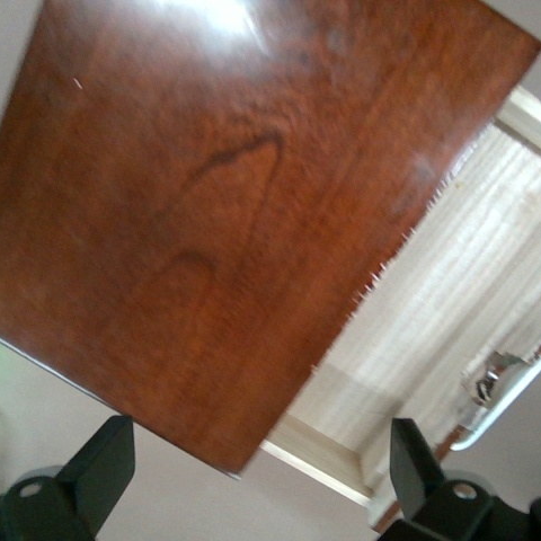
[request] Which side of the fingers is the drawer at (468, 293) on, and how far over? No need to be exact.
[reply] Best guess: 158 mm right.
[request] Is the drawer at (468, 293) still farther away than 100 mm along the line the tool tip is pointing? True or false?
[reply] true
[request] In the wrist camera, up or down from the end effector centerline, how far is the drawer at (468, 293)? No need to be exact.
[reply] Shift 30 mm up to line up.
